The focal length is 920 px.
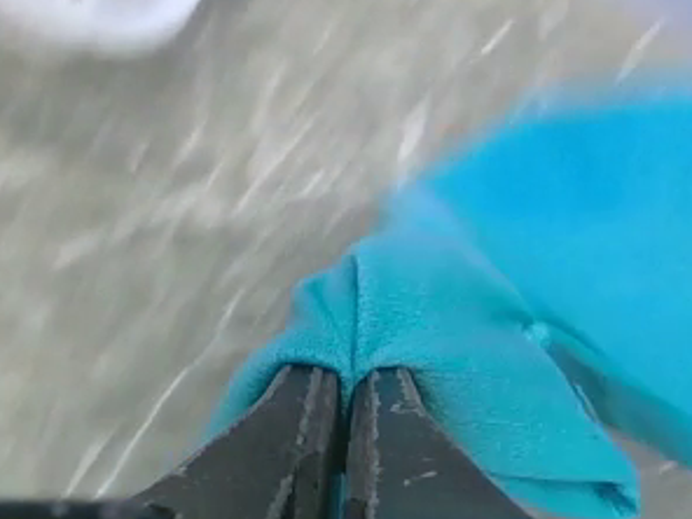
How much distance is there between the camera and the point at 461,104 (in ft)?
1.84

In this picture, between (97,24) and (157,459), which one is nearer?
(97,24)

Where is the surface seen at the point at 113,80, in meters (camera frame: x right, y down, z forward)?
(-0.117, -0.090, 0.465)

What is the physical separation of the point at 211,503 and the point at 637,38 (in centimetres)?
64.2

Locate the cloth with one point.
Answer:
(585, 307)

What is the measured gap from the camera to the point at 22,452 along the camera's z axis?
40.1 cm

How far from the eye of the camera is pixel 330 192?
50.3cm

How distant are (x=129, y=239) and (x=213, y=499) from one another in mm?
378

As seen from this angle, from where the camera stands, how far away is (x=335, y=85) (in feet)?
1.72

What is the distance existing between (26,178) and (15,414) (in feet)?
0.36

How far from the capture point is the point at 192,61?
0.49 meters

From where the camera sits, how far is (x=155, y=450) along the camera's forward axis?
1.395ft

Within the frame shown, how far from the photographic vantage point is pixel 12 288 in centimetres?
41.7

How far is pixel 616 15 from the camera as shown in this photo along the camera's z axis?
0.65 m

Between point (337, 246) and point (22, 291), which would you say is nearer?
point (22, 291)

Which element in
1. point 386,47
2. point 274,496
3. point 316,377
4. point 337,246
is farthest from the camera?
point 386,47

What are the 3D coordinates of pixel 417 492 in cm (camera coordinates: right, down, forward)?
(0.6, 2.1, 8.3)

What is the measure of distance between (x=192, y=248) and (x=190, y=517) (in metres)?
0.39
